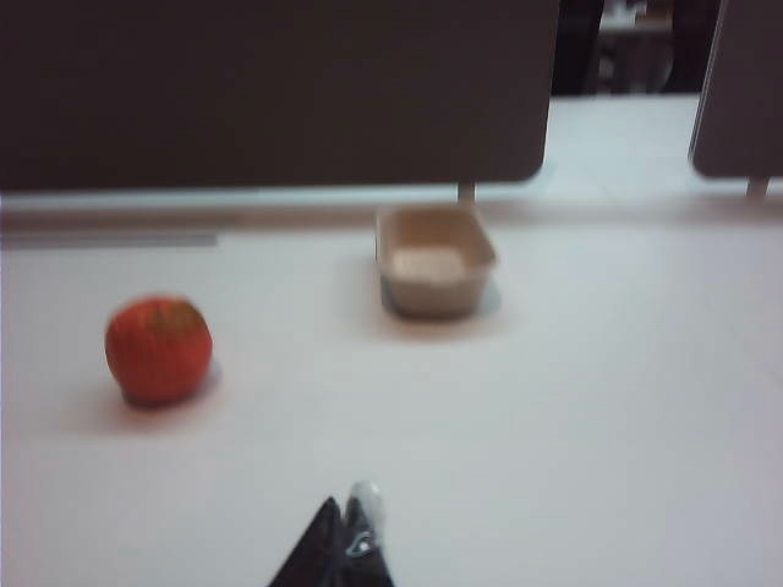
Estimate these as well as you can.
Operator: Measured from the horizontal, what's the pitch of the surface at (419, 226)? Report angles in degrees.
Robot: 72
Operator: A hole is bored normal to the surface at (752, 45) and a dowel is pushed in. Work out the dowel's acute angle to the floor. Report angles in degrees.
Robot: 4
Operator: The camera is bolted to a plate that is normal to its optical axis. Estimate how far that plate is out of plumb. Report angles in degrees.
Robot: 29
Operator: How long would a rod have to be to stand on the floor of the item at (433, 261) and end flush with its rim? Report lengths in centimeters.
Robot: 4.7
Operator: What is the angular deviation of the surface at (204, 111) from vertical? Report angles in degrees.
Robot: 4
